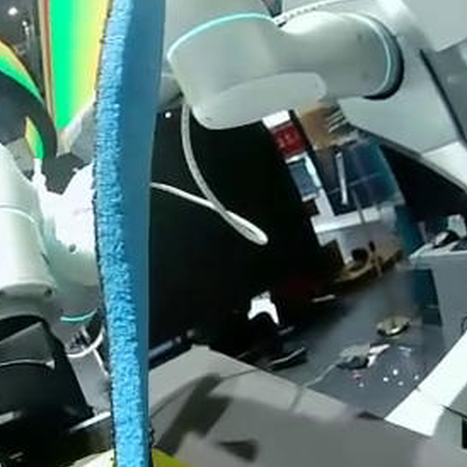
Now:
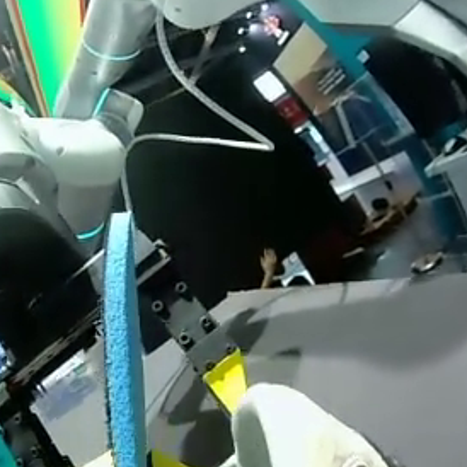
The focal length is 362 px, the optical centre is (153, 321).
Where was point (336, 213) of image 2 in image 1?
[314, 258]
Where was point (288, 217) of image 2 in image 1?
[265, 254]
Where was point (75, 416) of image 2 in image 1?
hidden
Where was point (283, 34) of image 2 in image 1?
hidden
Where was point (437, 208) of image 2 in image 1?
[412, 276]
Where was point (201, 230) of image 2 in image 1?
[179, 253]
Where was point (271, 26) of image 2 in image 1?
hidden
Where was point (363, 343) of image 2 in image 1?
out of view
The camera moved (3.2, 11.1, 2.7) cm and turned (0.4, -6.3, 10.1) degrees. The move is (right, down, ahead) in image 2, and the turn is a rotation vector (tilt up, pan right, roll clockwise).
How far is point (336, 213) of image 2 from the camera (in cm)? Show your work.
In image 1: (314, 258)
Lens distortion: too large to triangulate
Depth ≈ 259.7 cm
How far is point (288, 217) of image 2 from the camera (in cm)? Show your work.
In image 1: (265, 254)
Lens distortion: too large to triangulate
Depth ≈ 242.7 cm
